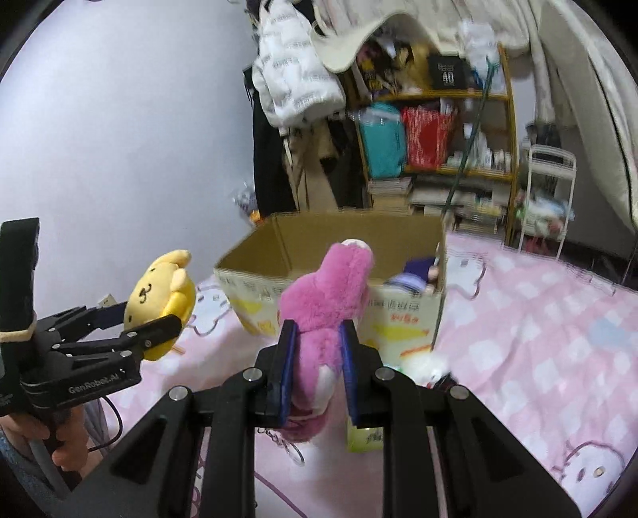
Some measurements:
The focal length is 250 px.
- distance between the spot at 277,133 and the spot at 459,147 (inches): 32
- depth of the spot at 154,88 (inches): 29
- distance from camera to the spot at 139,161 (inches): 33
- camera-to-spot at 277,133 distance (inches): 39
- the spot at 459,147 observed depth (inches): 34
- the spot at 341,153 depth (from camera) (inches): 45
